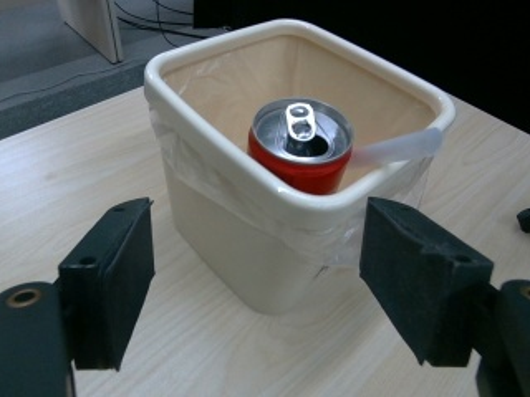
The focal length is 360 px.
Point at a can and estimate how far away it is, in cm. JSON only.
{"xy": [300, 131], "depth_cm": 19.1}
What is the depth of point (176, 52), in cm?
23.7
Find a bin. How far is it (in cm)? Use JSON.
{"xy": [272, 235], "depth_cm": 19.9}
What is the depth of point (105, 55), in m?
1.666
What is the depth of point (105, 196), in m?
0.348
